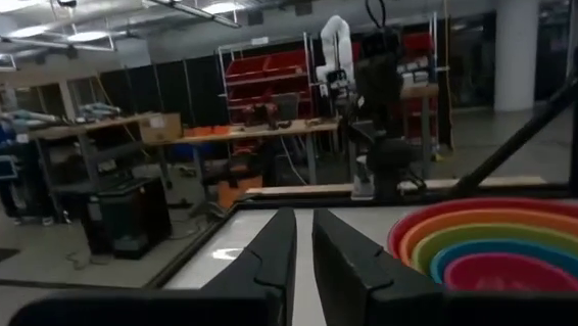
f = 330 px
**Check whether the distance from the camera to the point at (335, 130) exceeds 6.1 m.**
No.

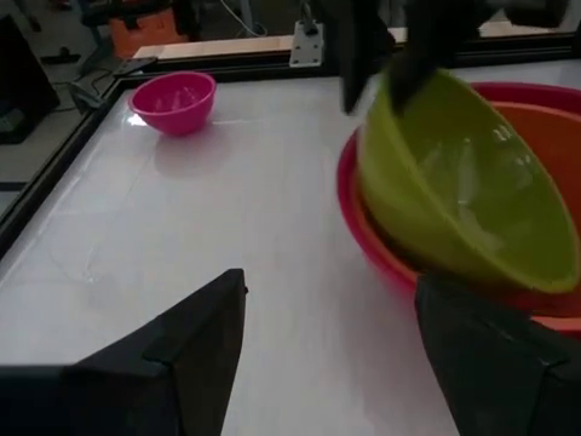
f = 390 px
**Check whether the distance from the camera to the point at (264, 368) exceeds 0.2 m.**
Yes.

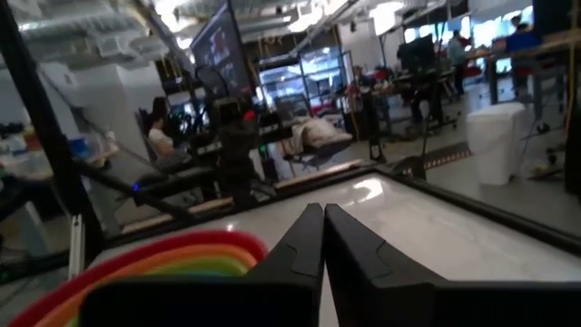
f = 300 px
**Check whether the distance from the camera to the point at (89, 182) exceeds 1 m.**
No.

